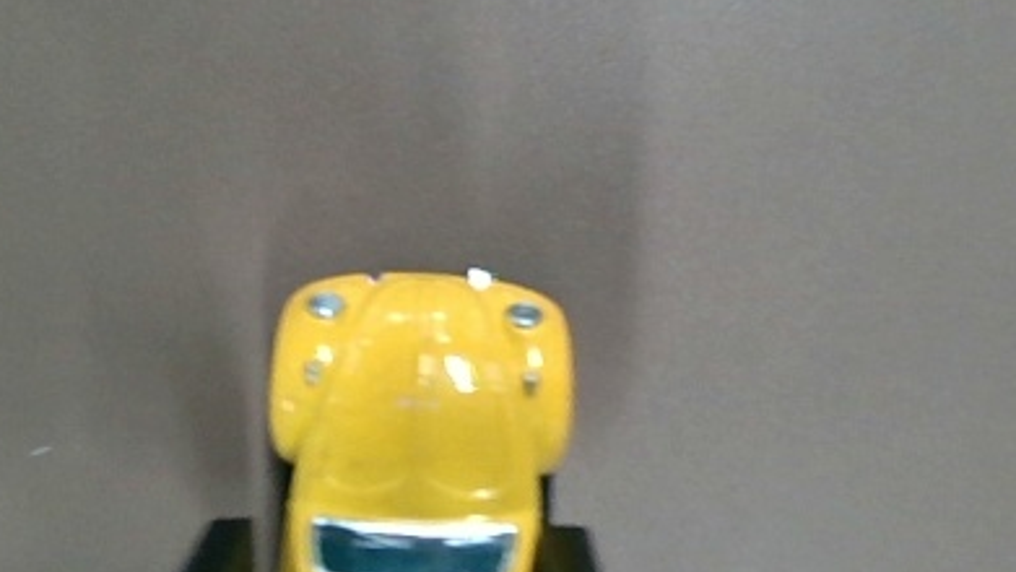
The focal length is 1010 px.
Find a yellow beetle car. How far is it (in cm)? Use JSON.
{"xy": [422, 388], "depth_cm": 14.3}
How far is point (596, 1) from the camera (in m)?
0.171
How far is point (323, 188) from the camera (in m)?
0.171
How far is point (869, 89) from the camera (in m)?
0.173
